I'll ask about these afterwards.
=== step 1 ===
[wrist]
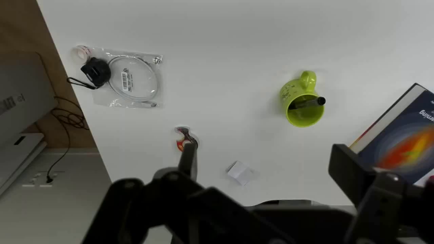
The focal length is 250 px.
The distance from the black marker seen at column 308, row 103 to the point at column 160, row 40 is 375 mm.
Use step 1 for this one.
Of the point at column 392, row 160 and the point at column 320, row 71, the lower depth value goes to the point at column 320, row 71.
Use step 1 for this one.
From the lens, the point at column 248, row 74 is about 628 mm away.
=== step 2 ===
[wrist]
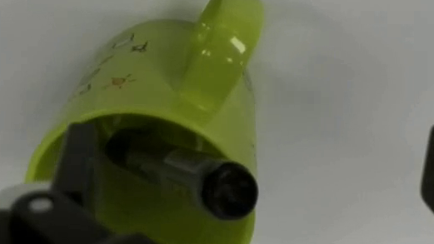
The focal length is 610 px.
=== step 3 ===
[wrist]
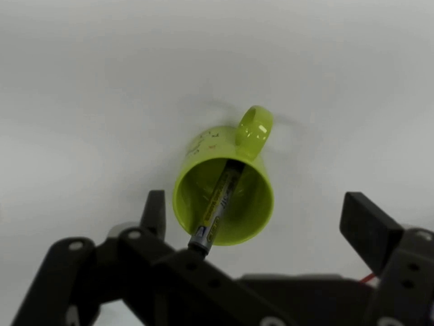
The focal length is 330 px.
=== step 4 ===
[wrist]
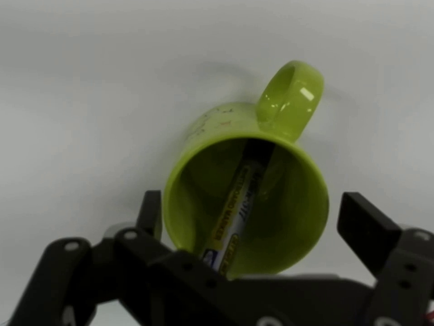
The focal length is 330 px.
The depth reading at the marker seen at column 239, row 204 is 201 mm.
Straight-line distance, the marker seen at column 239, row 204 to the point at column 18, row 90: 195 mm.
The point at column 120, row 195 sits 281 mm from the camera.
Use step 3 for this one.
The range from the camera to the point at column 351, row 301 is 90 mm.
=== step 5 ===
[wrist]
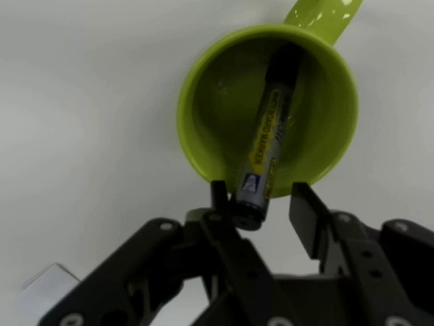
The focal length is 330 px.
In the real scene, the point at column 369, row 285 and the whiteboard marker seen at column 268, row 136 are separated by 105 mm, point to point.
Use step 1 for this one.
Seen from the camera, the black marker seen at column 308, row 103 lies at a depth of 566 mm.
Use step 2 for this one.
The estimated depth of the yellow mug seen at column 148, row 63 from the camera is 239 mm.
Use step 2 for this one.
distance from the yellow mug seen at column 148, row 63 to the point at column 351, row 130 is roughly 123 mm
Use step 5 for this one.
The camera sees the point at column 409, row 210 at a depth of 289 mm.
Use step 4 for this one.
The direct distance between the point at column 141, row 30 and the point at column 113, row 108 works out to 62 mm.
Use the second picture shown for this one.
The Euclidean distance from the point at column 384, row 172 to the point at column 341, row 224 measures 39 mm.
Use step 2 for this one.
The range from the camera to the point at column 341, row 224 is 343 mm.
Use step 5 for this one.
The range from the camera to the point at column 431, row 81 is 246 mm.
